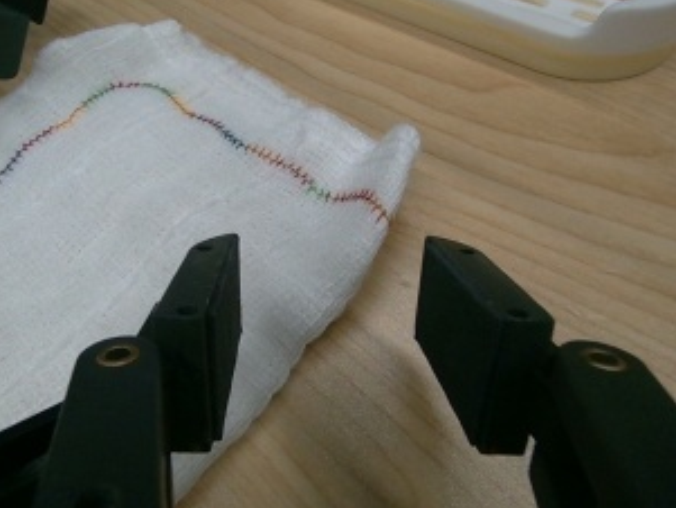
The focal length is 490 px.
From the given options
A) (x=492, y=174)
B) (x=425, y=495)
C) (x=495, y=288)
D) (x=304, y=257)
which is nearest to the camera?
(x=495, y=288)

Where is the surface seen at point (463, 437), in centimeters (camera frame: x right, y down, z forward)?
(2.7, 4.0, 11.0)

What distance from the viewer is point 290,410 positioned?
0.370 feet

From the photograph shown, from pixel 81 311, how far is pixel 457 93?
0.454ft

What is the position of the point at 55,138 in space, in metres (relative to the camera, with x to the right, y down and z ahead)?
(-0.096, -0.039, 0.156)

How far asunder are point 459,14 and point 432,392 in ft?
0.450

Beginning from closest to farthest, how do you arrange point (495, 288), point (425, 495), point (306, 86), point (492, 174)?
point (495, 288) → point (425, 495) → point (492, 174) → point (306, 86)

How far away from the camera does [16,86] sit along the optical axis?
7.06 inches

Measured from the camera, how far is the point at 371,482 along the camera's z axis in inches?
4.10

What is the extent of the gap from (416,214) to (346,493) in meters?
0.077

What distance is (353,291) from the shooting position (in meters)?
0.125

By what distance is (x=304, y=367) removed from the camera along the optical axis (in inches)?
4.66

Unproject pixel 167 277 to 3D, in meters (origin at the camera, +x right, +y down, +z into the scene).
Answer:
(-0.045, 0.006, 0.125)

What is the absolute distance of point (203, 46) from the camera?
0.190 meters

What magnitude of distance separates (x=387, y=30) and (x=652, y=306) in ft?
0.439

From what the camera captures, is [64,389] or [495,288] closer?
[495,288]

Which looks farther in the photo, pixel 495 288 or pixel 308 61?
pixel 308 61

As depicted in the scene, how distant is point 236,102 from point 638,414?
14.4 cm

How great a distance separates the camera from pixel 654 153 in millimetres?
156

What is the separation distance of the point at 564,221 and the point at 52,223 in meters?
0.149

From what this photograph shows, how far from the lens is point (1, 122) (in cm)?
16.0

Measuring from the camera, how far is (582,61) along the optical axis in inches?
6.63

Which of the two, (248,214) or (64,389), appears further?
(248,214)
